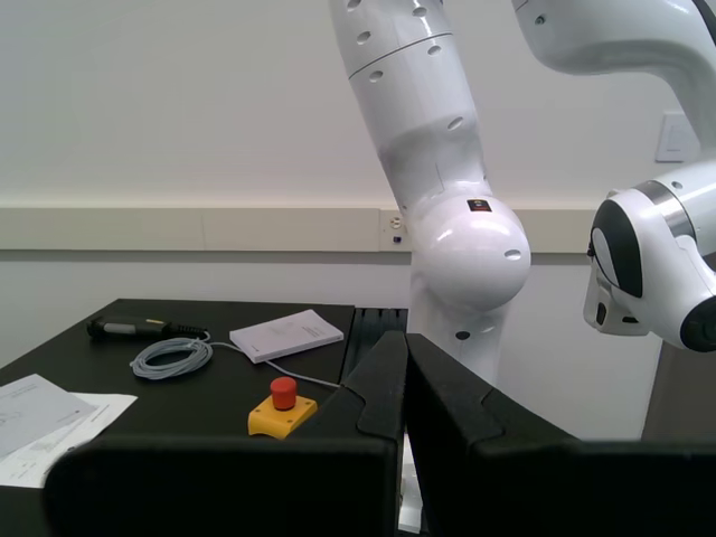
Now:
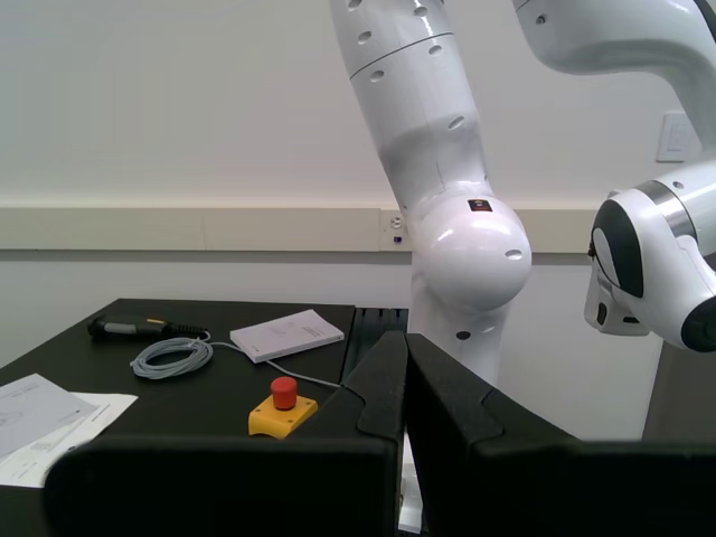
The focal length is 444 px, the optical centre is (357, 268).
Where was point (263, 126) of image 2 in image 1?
[194, 79]
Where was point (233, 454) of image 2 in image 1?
on the gripper
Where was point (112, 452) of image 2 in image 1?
on the gripper
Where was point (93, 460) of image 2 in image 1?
on the gripper
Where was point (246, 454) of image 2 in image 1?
on the gripper
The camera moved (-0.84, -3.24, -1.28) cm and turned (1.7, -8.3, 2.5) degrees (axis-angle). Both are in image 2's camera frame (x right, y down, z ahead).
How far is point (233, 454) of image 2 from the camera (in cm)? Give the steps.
Match in image 1: it moves with the camera, so can't triangulate
Depth by eye ≈ 3.7 cm
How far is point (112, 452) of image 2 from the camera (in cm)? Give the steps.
Match in image 1: it moves with the camera, so can't triangulate
Depth by eye ≈ 3.7 cm
